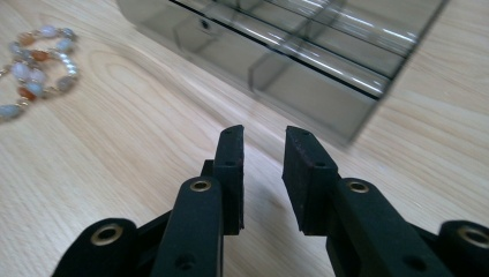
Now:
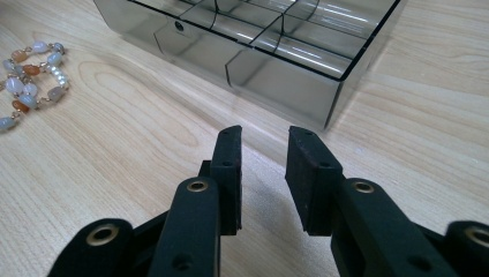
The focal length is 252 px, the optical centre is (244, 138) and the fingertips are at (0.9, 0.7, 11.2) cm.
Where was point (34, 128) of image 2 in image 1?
[40, 119]
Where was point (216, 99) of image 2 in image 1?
[234, 103]
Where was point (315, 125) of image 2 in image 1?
[336, 137]
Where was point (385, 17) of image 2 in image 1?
[422, 34]
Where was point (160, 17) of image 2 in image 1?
[180, 11]
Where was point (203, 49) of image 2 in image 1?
[222, 47]
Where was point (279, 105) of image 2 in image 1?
[301, 114]
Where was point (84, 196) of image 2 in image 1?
[93, 197]
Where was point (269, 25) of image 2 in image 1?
[296, 30]
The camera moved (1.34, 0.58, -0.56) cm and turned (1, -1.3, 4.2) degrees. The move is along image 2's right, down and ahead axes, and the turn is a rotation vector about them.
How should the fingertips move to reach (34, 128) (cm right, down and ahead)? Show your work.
Same point in image 1: (40, 119)
Lens distortion: small
With the camera's turn undone = (40, 119) rotated by (-1, 1.3, -4.2) degrees = (49, 138)
Shift in x = 49 - 34 = 15 px
Pixels from centre = 49 - 244 = -195 px
Depth = (focal length · move right - pixels from centre · move ahead) / shift = (252 · 1.34 - (-195) · (-0.56)) / 15 = (337.68 - 109.2) / 15 = 228.48 / 15 = 15.2 cm
Right of the camera = (x - centre x) · depth / focal length = (34 - 244) · 15.2 / 252 = -12.7 cm
Down from the camera = (y - centre y) · depth / focal length = (128 - 138) · 15.2 / 252 = -0.6 cm
From the fingertips = (right, down, depth) - fingertips = (-12.7, -0.6, 15.2) - (0.9, 0.7, 11.2) = (-13.6, -1.3, 4.0) cm
Would the fingertips close on that exact spot? no
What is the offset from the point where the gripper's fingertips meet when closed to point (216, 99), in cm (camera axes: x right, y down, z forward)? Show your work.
Same point in image 1: (234, 103)
Lens distortion: small
With the camera's turn undone = (234, 103) rotated by (-1, 1.3, -4.2) degrees = (237, 108)
Shift in x = 237 - 216 = 21 px
Pixels from centre = 237 - 244 = -7 px
Depth = (focal length · move right - pixels from centre · move ahead) / shift = (252 · 1.34 - (-7) · (-0.56)) / 21 = (337.68 - 3.92) / 21 = 333.76 / 21 = 15.9 cm
Right of the camera = (x - centre x) · depth / focal length = (216 - 244) · 15.9 / 252 = -1.8 cm
Down from the camera = (y - centre y) · depth / focal length = (99 - 138) · 15.9 / 252 = -2.5 cm
From the fingertips = (right, down, depth) - fingertips = (-1.8, -2.5, 15.9) - (0.9, 0.7, 11.2) = (-2.7, -3.2, 4.7) cm
Would the fingertips close on that exact spot? no
